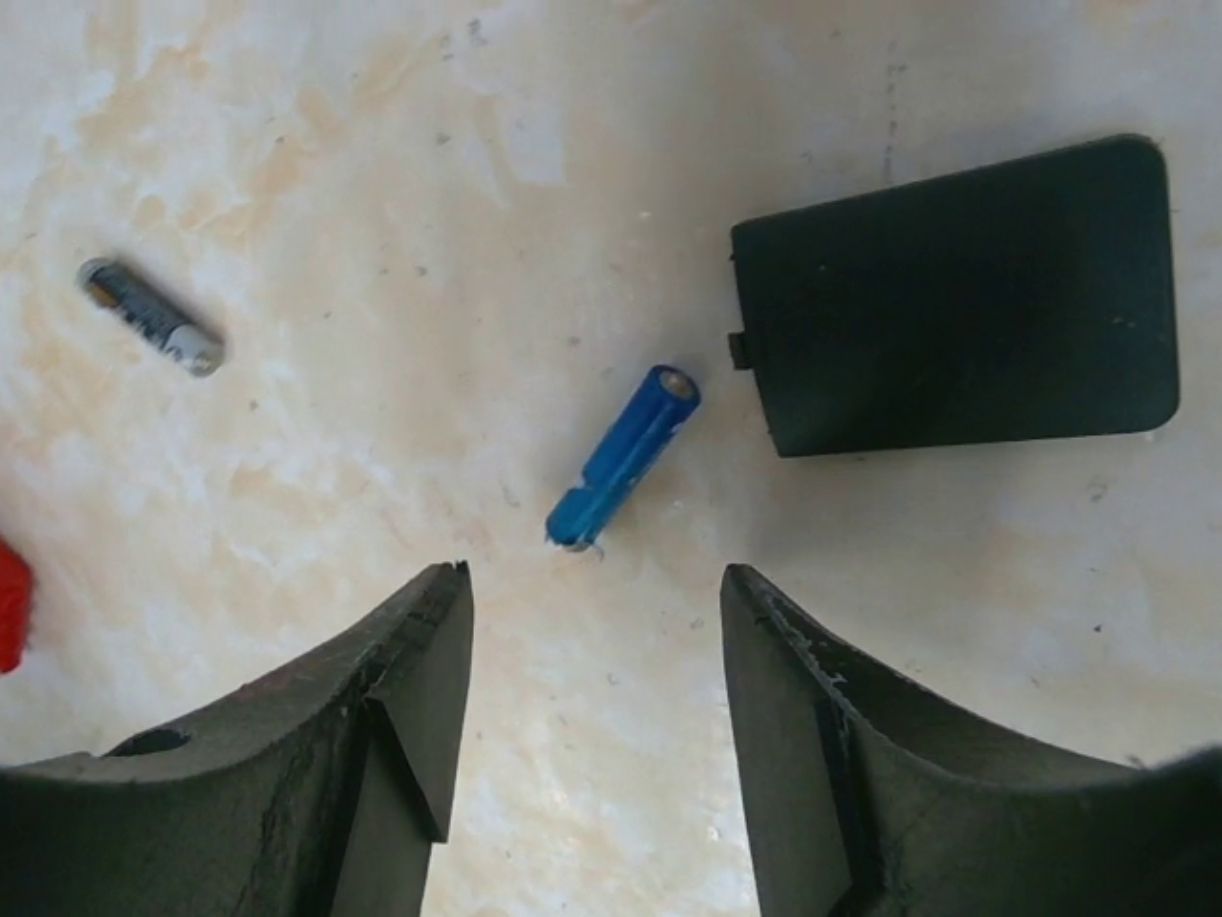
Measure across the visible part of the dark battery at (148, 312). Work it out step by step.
Real span ≈ 4.4 cm
Endpoints: (84, 263), (218, 366)
Span in pixels = √((218 − 84)² + (366 − 263)²) = 169 px
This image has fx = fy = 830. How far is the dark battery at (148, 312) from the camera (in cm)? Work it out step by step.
Depth = focal length × real span / span in pixels = 830 × 4.4 / 169 = 21.6 cm
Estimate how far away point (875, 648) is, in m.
0.148
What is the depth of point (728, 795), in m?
0.180
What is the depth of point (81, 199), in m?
0.207
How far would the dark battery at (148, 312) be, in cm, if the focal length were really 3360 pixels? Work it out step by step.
Depth = focal length × real span / span in pixels = 3360 × 4.4 / 169 = 87.5 cm
